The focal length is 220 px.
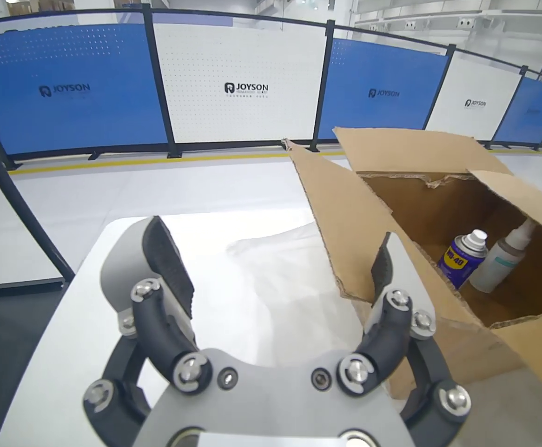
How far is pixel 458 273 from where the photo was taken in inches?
12.01

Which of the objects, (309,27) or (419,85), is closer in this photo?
(309,27)

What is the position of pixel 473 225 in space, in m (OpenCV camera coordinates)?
(0.372, 0.004, 0.385)

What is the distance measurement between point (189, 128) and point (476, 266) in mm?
2350

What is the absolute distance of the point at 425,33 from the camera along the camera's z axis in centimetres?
455.6

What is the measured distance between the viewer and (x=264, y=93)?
2.098m

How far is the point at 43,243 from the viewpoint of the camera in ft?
1.595

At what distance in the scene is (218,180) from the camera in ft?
6.319

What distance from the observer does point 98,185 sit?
175.8 cm

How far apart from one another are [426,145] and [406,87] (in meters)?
2.666

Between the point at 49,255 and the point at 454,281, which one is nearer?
the point at 454,281

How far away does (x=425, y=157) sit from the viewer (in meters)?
0.347

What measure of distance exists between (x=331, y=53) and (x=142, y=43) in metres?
1.619

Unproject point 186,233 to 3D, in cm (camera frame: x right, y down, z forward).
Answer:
(-16.5, 2.0, 43.6)

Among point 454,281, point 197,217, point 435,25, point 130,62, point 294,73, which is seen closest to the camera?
point 454,281

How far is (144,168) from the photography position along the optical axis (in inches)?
79.27

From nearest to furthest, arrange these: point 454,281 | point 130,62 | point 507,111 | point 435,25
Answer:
point 454,281 → point 130,62 → point 507,111 → point 435,25

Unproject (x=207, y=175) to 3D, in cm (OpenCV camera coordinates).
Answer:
(-56.7, -43.0, 198.2)

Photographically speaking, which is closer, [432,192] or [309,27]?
[432,192]

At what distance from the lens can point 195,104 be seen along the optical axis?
2.015m

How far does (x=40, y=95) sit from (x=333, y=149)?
278.0 cm

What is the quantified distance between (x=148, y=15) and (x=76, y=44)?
23.14 inches

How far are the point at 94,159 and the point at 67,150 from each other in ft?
0.709
